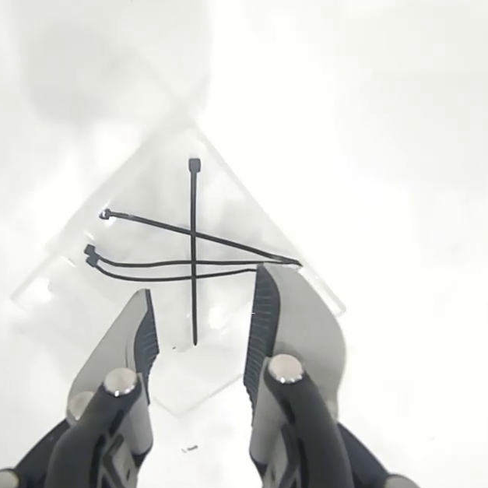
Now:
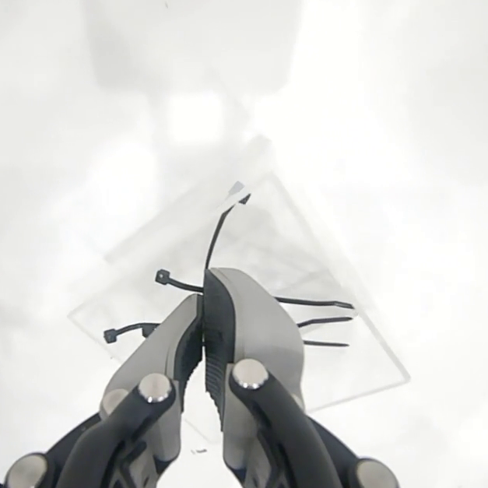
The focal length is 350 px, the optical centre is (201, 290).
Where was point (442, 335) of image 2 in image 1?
[379, 281]
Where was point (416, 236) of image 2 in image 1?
[341, 187]
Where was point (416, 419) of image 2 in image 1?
[371, 369]
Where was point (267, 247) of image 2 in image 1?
[207, 215]
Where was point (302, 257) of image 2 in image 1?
[242, 220]
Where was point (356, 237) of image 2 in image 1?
[288, 194]
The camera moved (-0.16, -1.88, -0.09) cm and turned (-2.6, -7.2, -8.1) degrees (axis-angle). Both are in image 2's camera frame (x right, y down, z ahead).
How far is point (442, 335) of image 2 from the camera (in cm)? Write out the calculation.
Same point in image 1: (379, 281)
Lens distortion: small
Without the rotation = (379, 281) rotated by (2.6, 7.2, 8.1) degrees = (439, 294)
Shift in y = 294 − 335 = -41 px
Pixels from centre = 294 − 290 = 4 px
Depth = (focal length × move down − pixels from centre × move ahead) / shift = (350 × (-1.88) − 4 × (-0.09)) / (-41) = (-658 − (-0.36)) / (-41) = -657.64 / (-41) = 16.0 cm
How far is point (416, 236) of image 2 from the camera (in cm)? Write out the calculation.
Same point in image 1: (341, 187)
Lens distortion: small
Without the rotation = (341, 187) rotated by (2.6, 7.2, 8.1) degrees = (413, 188)
Shift in y = 188 − 236 = -48 px
Pixels from centre = 188 − 290 = -102 px
Depth = (focal length × move down − pixels from centre × move ahead) / shift = (350 × (-1.88) − (-102) × (-0.09)) / (-48) = (-658 − 9.18) / (-48) = -667.18 / (-48) = 13.9 cm
